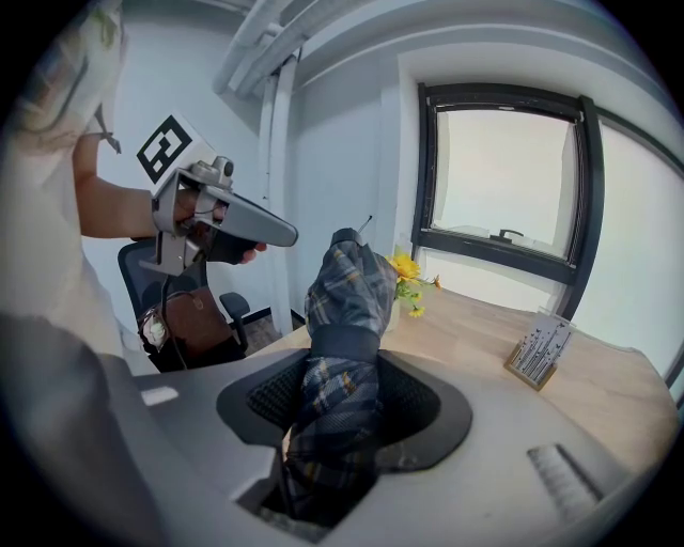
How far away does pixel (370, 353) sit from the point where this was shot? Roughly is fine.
10 cm
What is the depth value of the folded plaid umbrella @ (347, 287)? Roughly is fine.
11 cm
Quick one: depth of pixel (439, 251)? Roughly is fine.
81 cm
